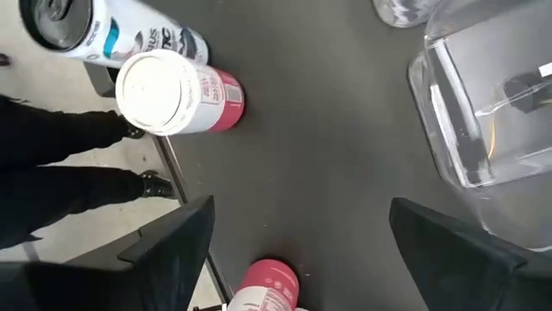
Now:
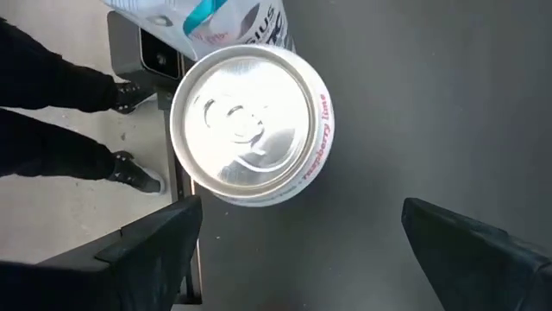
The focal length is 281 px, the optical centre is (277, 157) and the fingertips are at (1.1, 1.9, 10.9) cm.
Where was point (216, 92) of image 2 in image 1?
[135, 82]
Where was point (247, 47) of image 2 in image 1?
[139, 55]
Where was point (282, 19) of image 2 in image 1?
[168, 31]
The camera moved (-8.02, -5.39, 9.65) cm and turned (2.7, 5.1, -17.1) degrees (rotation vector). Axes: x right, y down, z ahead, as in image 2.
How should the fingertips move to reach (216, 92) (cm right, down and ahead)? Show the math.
Same point in image 1: (135, 82)
Lens distortion: small
Without the rotation = (135, 82) rotated by (-2.7, -5.1, 17.1) degrees = (133, 50)
Disparity in x = 133 − 216 = -83 px
Pixels from centre = 133 − 277 = -144 px
Depth = (focal length × move right − pixels from centre × move ahead) ÷ disparity = (281 × (-8.02) − (-144) × 9.65) ÷ (-83) = (-2253.62 − (-1389.6)) ÷ (-83) = -864.02 ÷ (-83) = 10.4 cm
Right of the camera = (x − centre x) × depth ÷ focal length = (216 − 277) × 10.4 ÷ 281 = -2.3 cm
Down from the camera = (y − centre y) × depth ÷ focal length = (92 − 157) × 10.4 ÷ 281 = -2.4 cm
Offset = (right, down, depth) − fingertips = (-2.3, -2.4, 10.4) − (1.1, 1.9, 10.9) = (-3.4, -4.3, -0.5) cm
Between the fingers? no
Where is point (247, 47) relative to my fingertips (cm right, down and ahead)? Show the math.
Same point in image 1: (139, 55)
Lens distortion: small
Without the rotation = (139, 55) rotated by (-2.7, -5.1, 17.1) degrees = (146, 25)
Disparity in x = 146 − 247 = -101 px
Pixels from centre = 146 − 277 = -131 px
Depth = (focal length × move right − pixels from centre × move ahead) ÷ disparity = (281 × (-8.02) − (-131) × 9.65) ÷ (-101) = (-2253.62 − (-1264.15)) ÷ (-101) = -989.47 ÷ (-101) = 9.8 cm
Right of the camera = (x − centre x) × depth ÷ focal length = (247 − 277) × 9.8 ÷ 281 = -1.0 cm
Down from the camera = (y − centre y) × depth ÷ focal length = (47 − 157) × 9.8 ÷ 281 = -3.8 cm
Offset = (right, down, depth) − fingertips = (-1.0, -3.8, 9.8) − (1.1, 1.9, 10.9) = (-2.1, -5.7, -1.1) cm
Between the fingers? no
